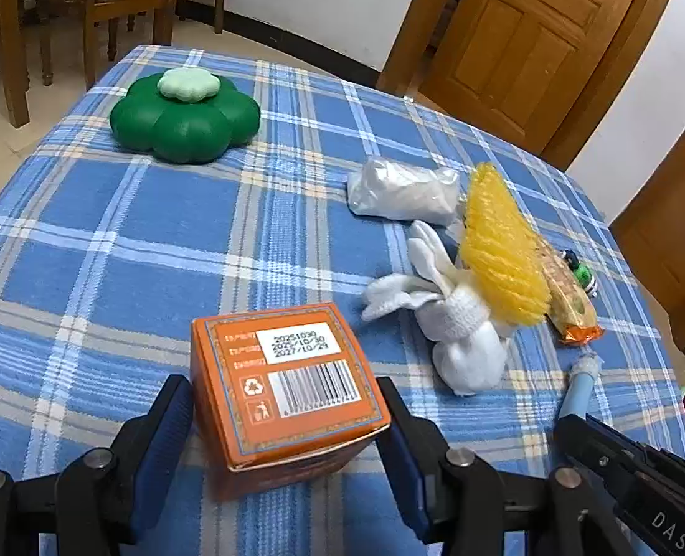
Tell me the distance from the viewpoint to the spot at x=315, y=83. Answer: ~0.329m
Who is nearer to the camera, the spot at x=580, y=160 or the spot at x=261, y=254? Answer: the spot at x=261, y=254
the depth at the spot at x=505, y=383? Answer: ~0.185m
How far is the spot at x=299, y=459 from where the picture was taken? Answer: ~0.086m
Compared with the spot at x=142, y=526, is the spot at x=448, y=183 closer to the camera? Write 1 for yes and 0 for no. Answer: 0
